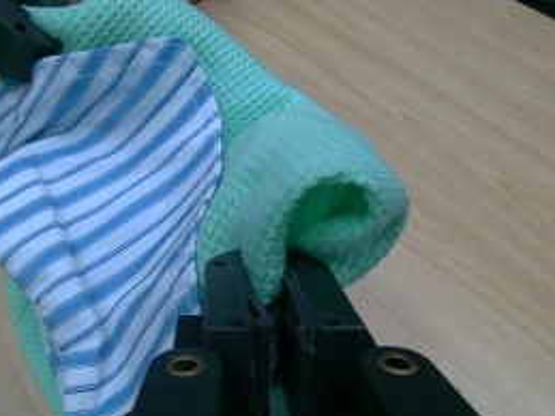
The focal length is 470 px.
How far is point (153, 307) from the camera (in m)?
0.122
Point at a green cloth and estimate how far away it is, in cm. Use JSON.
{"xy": [309, 198], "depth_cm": 10.0}
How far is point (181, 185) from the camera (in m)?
0.138
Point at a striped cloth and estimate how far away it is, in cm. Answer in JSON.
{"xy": [73, 170], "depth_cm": 13.9}
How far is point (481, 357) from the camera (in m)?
0.231
